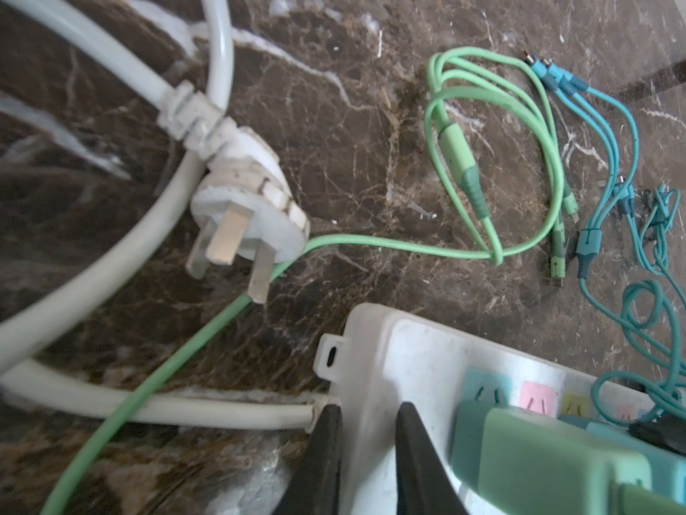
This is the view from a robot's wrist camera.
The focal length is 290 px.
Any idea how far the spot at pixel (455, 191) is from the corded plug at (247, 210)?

113 mm

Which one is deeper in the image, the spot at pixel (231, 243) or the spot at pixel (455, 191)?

The spot at pixel (455, 191)

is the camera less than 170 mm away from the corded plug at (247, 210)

Yes

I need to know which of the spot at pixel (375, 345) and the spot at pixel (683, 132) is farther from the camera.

The spot at pixel (683, 132)

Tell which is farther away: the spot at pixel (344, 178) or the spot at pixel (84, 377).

The spot at pixel (344, 178)

